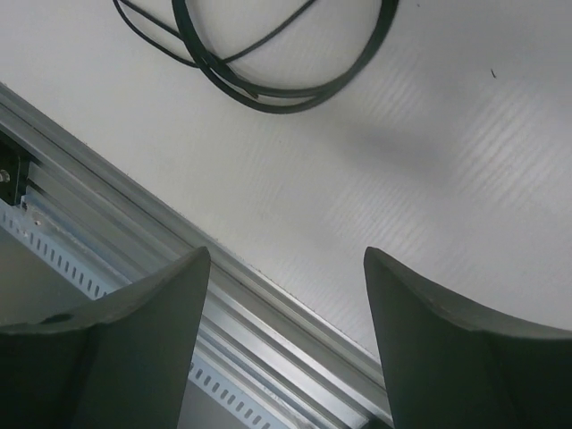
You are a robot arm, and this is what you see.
Seen from the camera, the spot at pixel (251, 140) lies at a depth of 25.5 centimetres.
Between the spot at pixel (158, 211) and the spot at pixel (468, 164), the more distant from the lens is the spot at pixel (158, 211).
Of the spot at pixel (431, 298) and the spot at pixel (35, 391), the camera is closer to the spot at pixel (35, 391).
The camera is separated from the spot at pixel (448, 129) by 20.6 centimetres.
The camera is separated from the spot at pixel (115, 359) by 7.3 centimetres.
Taking depth into account, the spot at pixel (35, 391) and the spot at pixel (448, 129) are 21.9 centimetres apart.
